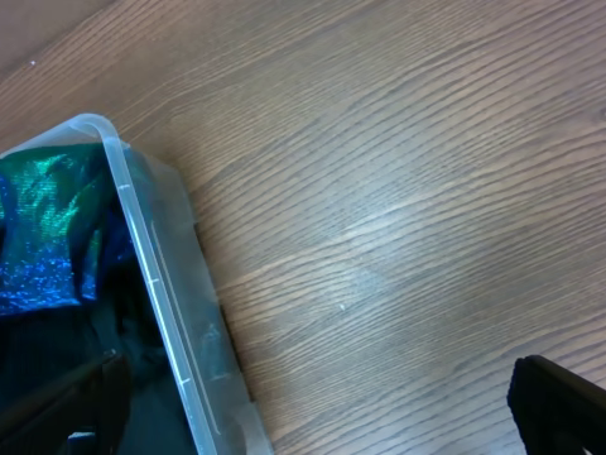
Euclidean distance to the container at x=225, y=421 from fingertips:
30.6 centimetres.
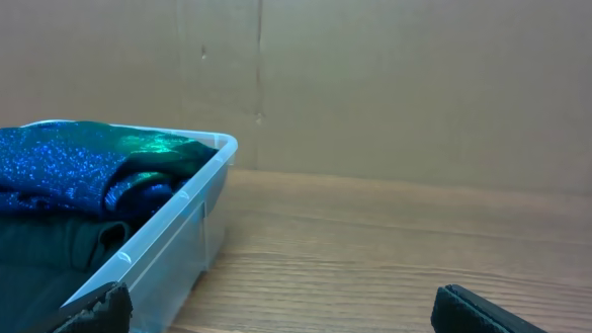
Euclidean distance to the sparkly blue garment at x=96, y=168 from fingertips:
22.4 centimetres.
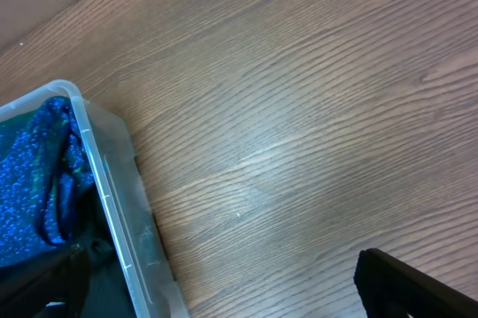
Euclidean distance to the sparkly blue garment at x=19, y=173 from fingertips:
33.1 centimetres.
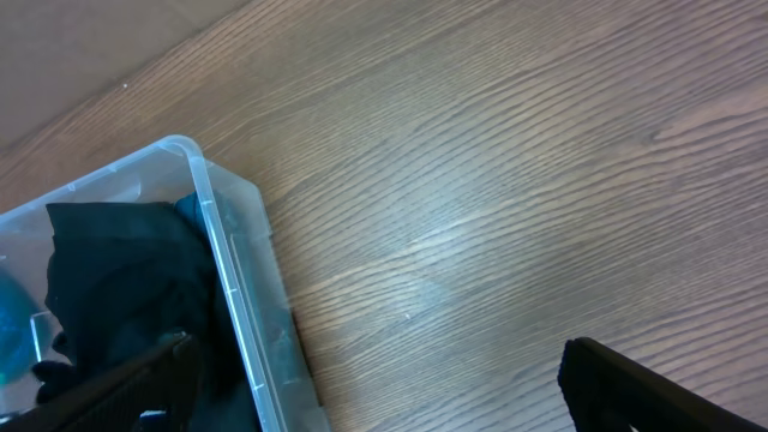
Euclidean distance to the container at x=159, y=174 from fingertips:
37.7 centimetres.
